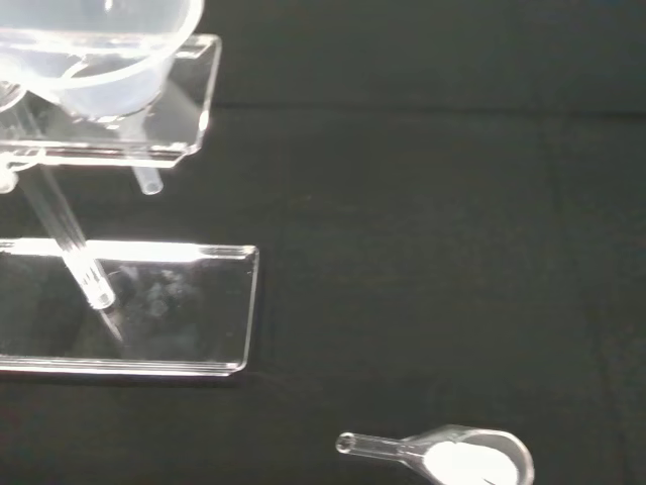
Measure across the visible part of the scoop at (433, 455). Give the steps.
Real size ≈ 10.0 cm
Edges: (351, 455), (531, 455)
Size in pixels = 531 - 351 = 180 px
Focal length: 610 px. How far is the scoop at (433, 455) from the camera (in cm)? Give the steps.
Distance from the camera = focal length · real size / size in pixels = 610 · 10.0 / 180 = 33.9 cm
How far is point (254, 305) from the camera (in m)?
0.418
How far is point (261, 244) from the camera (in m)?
0.451
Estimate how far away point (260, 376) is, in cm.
38.8
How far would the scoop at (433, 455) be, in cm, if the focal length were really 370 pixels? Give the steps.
Distance from the camera = focal length · real size / size in pixels = 370 · 10.0 / 180 = 20.6 cm
